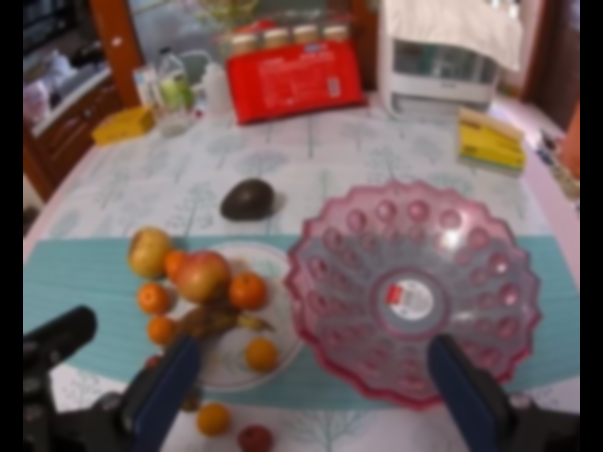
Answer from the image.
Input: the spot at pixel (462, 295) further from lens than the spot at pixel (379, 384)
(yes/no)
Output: yes
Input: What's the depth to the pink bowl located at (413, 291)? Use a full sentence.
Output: Relative to the camera, the pink bowl located at (413, 291) sits at a depth of 34.1 centimetres.
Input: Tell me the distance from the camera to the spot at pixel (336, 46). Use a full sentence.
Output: From the lens, the spot at pixel (336, 46) is about 58.4 centimetres away.
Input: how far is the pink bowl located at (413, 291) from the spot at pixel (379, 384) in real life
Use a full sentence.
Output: The distance of the spot at pixel (379, 384) from the pink bowl located at (413, 291) is about 14.9 centimetres.
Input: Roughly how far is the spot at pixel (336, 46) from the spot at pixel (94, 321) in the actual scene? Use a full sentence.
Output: The distance from the spot at pixel (336, 46) to the spot at pixel (94, 321) is 65.9 centimetres.
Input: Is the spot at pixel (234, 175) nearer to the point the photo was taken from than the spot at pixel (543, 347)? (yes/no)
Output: no
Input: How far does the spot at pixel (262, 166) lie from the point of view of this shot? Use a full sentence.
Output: The spot at pixel (262, 166) has a depth from the camera of 54.0 centimetres.
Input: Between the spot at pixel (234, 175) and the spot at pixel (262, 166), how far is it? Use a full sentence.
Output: The estimated distance from the spot at pixel (234, 175) to the spot at pixel (262, 166) is 5.2 centimetres.
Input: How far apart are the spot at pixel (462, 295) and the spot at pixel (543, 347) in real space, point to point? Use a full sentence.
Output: The vector from the spot at pixel (462, 295) to the spot at pixel (543, 347) has a length of 13.3 centimetres.
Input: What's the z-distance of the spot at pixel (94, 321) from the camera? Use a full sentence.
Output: Along the camera's viewing axis, the spot at pixel (94, 321) is 12.2 centimetres out.
